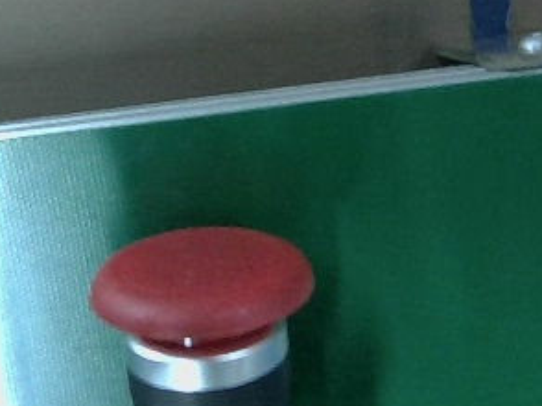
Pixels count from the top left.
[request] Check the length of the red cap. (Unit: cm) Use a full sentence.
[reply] The longest measurement of the red cap is around 4.1 centimetres.
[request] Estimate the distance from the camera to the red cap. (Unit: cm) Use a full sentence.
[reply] The range from the camera to the red cap is 15.0 centimetres.
